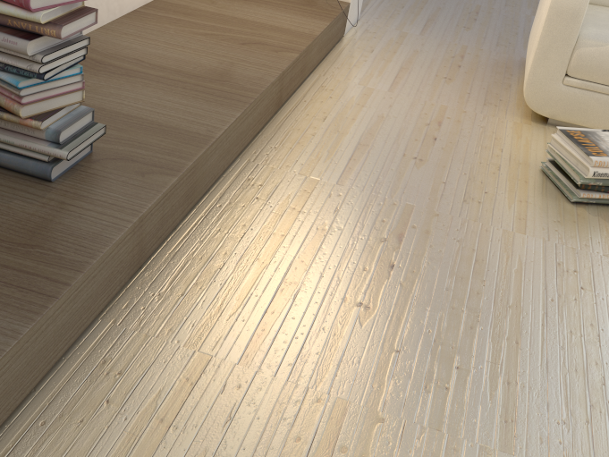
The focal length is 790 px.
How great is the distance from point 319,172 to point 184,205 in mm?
552

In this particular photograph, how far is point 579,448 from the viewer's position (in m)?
1.61

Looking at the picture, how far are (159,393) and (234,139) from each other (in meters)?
1.01

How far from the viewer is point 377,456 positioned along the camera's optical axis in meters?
1.50

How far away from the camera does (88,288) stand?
5.23ft

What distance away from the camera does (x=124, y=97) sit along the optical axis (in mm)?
2319

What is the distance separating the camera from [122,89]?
236cm

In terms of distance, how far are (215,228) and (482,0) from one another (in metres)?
3.28

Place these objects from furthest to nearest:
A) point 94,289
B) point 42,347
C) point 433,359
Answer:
1. point 433,359
2. point 94,289
3. point 42,347

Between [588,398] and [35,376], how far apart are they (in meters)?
1.14

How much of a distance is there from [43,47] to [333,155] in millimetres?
1109

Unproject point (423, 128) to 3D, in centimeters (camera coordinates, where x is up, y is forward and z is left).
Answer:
(36, 289, -43)

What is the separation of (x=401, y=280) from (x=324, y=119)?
978 mm

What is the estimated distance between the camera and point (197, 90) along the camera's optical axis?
2446mm

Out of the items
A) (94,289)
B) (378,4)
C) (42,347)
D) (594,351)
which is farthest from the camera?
(378,4)

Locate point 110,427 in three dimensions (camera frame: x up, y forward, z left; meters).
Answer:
(-0.36, 1.44, 0.35)

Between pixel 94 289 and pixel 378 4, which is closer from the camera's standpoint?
pixel 94 289

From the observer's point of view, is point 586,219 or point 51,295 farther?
point 586,219

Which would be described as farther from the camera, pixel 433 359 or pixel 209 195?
pixel 209 195

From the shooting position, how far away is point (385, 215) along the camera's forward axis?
90.0 inches

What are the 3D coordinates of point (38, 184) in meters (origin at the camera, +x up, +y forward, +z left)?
(0.10, 1.81, 0.62)

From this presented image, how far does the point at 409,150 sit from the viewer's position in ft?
8.87

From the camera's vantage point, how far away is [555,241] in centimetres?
232
